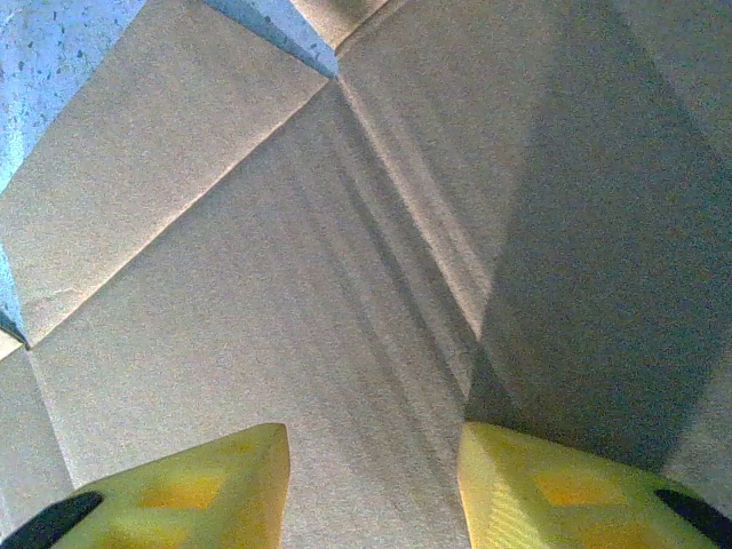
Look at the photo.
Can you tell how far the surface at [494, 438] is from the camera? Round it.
3 in
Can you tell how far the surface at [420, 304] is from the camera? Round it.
4 in
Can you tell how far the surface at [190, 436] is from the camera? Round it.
5 in
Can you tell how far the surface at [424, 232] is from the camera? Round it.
4 in
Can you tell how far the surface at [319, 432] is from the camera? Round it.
4 in
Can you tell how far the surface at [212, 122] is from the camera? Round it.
5 in
